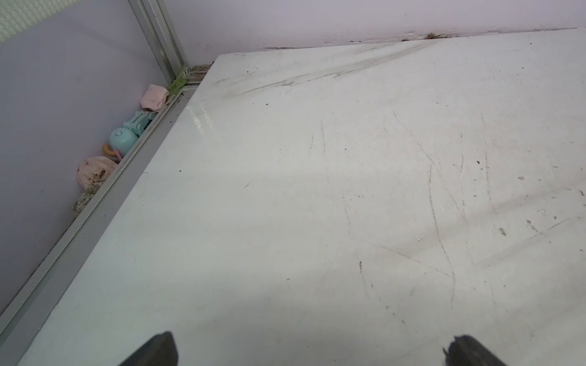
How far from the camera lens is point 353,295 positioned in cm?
16.8

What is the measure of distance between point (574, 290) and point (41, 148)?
437 millimetres

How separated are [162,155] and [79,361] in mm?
174

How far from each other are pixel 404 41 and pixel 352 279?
12.92 inches

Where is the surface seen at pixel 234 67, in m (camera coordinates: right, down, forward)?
(-0.077, -0.145, 0.396)

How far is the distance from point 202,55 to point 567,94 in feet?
1.508

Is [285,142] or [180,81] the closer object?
[285,142]

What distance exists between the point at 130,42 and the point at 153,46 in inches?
1.45

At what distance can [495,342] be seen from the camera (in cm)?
13.7

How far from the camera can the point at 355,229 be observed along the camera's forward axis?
198mm

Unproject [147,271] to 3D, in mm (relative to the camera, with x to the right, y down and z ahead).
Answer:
(-102, 59, 209)

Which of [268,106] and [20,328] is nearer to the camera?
[20,328]

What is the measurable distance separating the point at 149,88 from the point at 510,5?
47.7cm

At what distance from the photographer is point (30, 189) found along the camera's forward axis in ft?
0.944

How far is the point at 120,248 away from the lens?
0.227 meters

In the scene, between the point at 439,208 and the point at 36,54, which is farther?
the point at 36,54

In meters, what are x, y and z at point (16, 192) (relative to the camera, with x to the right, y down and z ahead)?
(-0.247, 0.009, 0.277)

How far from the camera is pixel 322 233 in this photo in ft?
0.657

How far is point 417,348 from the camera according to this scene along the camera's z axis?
143 millimetres

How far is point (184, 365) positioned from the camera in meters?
0.162

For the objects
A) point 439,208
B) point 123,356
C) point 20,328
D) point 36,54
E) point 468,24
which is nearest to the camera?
point 123,356

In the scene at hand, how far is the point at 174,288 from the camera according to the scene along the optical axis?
19.5cm

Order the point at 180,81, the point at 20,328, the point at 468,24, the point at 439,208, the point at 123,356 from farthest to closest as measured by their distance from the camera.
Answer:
1. the point at 180,81
2. the point at 468,24
3. the point at 20,328
4. the point at 439,208
5. the point at 123,356
